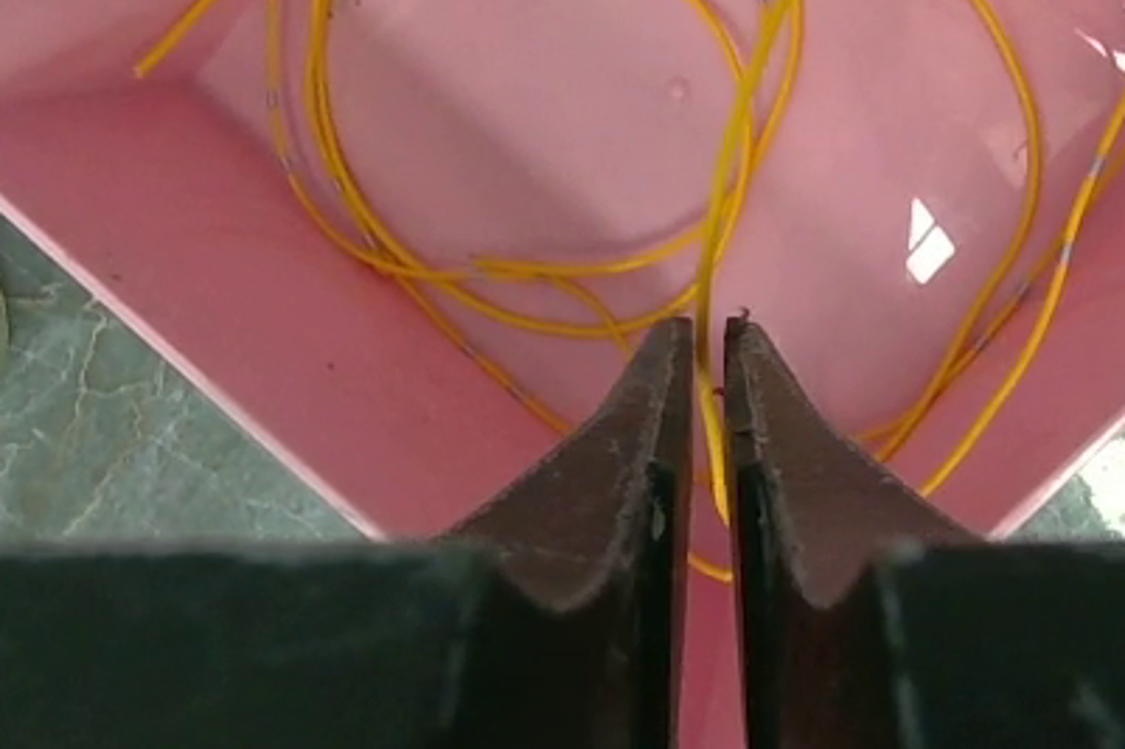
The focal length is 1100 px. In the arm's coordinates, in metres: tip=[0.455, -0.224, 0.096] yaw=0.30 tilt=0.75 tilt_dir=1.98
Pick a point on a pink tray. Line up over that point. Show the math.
Pink tray: pixel (110, 189)
Spot straight below the gripper: (742, 253)
Gap right in the picture ≈ -0.103 m
Gap up in the picture ≈ 0.019 m
Picture right, in the arm's axes = (cos(yaw), sin(yaw)) = (cos(0.30), sin(0.30)) = (0.955, 0.296)
Picture up, in the arm's axes = (-sin(yaw), cos(yaw)) = (-0.296, 0.955)
Move = gap right × picture right + gap up × picture up = -0.103 × (0.955, 0.296) + 0.019 × (-0.296, 0.955) = (-0.104, -0.012) m
New position = tip + move = (0.455, -0.224) + (-0.104, -0.012) = (0.351, -0.236) m
Length of the move = √((-0.104)² + (-0.012)²) = 0.105 m
Already lined up (within 0.02 m)? 0.105 ≥ 0.02, so no
